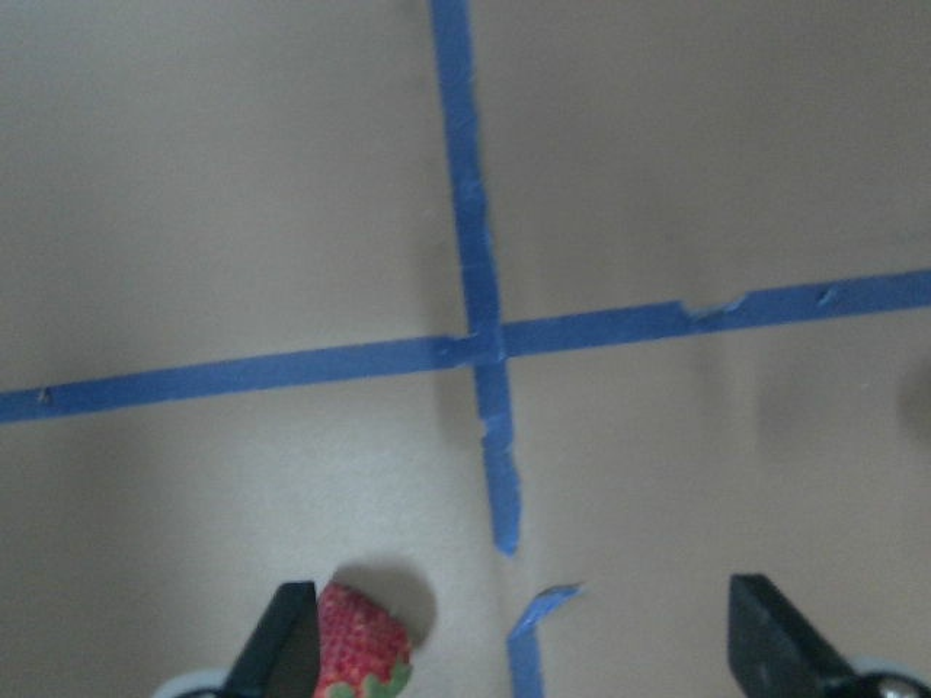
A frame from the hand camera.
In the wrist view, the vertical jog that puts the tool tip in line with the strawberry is 1.0 inches down.
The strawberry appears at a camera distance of 7.2 inches.
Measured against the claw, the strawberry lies left.
